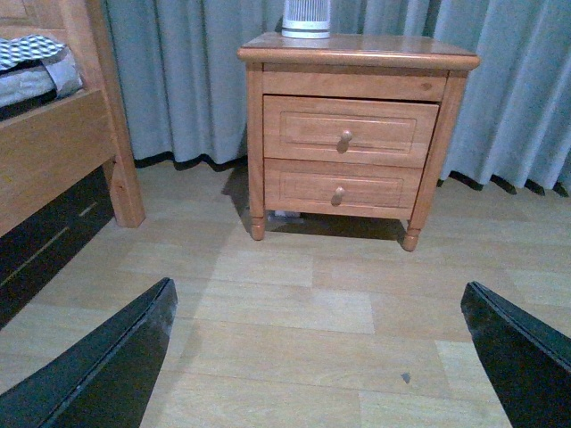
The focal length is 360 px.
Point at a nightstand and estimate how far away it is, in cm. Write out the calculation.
Position in the image: (351, 111)
Edge pixels: (248, 136), (447, 145)
Span in the image = sqrt((447 - 248)^2 + (145 - 136)^2) = 199 px
Physical span: about 43.4 cm
Depth = focal length * physical span / span in the image = 360 * 43.4 / 199 = 78.5 cm
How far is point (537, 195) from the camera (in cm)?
123.2
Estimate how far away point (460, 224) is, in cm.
107.9
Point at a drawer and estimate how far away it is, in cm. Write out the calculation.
Position in the image: (348, 131)
Edge pixels: (264, 125), (431, 136)
Span in the image = sqrt((431 - 264)^2 + (136 - 125)^2) = 167 px
Physical span: about 36.2 cm
Depth = focal length * physical span / span in the image = 360 * 36.2 / 167 = 78.0 cm
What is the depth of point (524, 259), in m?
0.930
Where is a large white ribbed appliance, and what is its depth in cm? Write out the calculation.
Position in the image: (306, 17)
Edge pixels: (283, 19), (329, 19)
Span in the image = 329 - 283 = 46 px
Physical span: about 11.0 cm
Depth = focal length * physical span / span in the image = 360 * 11.0 / 46 = 86.1 cm
